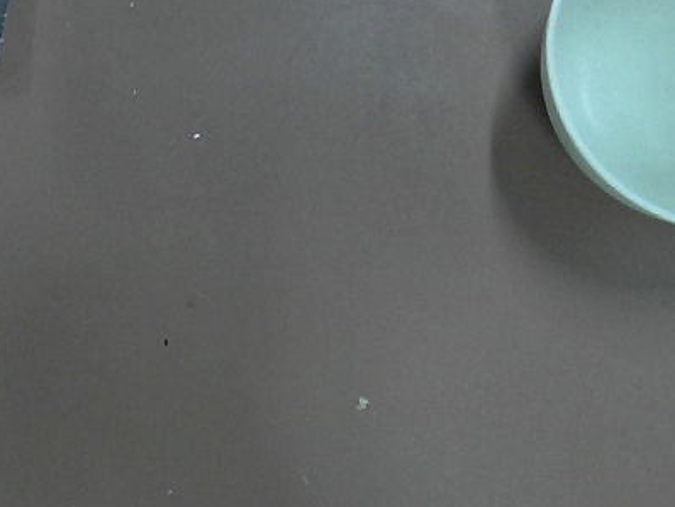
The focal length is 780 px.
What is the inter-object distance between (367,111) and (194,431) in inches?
5.75

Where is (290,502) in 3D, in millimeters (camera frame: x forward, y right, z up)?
(317, -19, -99)

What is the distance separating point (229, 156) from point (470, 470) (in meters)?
0.16

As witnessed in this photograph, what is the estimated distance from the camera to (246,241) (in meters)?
0.31

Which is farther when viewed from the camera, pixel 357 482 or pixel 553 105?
pixel 357 482

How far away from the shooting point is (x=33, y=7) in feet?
1.01

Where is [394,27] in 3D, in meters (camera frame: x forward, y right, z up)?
(0.313, 0.023, 0.091)

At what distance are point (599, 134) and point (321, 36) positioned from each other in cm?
11.5

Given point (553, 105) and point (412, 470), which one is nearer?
point (553, 105)

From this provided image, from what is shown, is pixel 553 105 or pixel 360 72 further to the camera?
pixel 360 72

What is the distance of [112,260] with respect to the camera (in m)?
0.31

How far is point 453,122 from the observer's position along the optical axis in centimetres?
31.5

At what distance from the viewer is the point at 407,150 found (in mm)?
315

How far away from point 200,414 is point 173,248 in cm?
6.8

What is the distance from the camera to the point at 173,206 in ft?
1.02

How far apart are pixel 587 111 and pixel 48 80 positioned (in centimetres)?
21.4

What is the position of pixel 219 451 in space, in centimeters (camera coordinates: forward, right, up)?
(31.5, -4.7, -7.9)

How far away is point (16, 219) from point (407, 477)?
18.8 cm

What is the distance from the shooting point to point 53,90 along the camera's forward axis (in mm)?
309

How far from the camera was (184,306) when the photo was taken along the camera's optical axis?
1.027 feet

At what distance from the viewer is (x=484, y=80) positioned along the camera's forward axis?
1.034ft
